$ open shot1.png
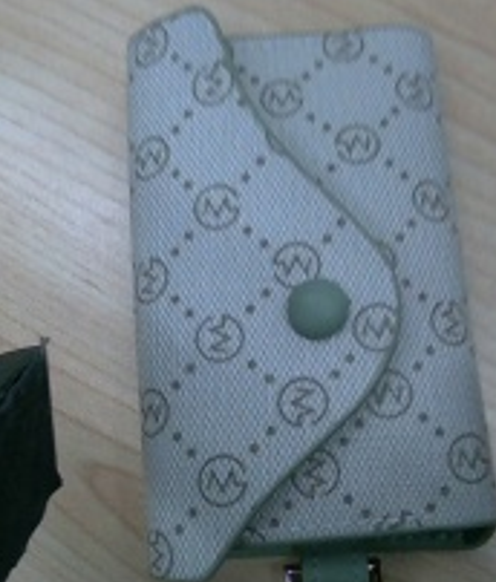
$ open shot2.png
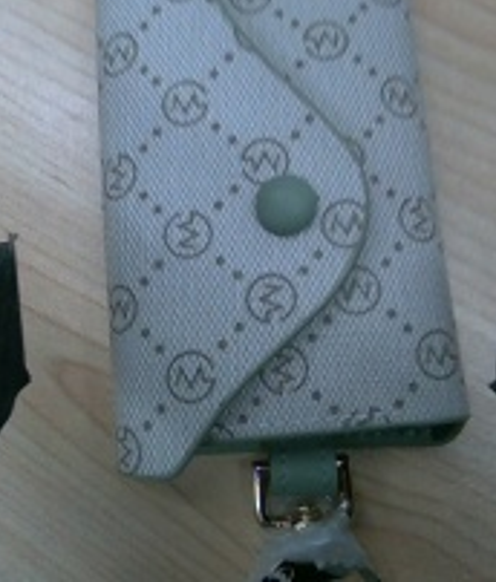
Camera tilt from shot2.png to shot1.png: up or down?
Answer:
Up.
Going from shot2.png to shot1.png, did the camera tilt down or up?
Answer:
Up.
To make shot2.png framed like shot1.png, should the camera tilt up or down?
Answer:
Up.
